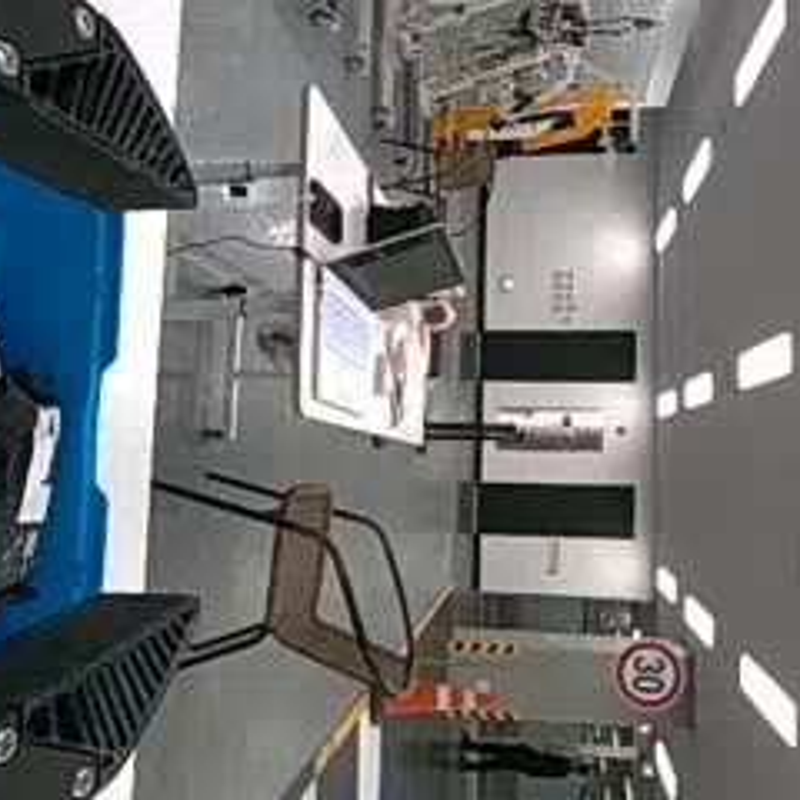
1. After exchanging the two side halves of this picture, would the right half contain the round sign?
Options: no | yes
no
2. Would pulling the round sign to the right bring it closer to the centre of the photo?
Options: yes | no
no
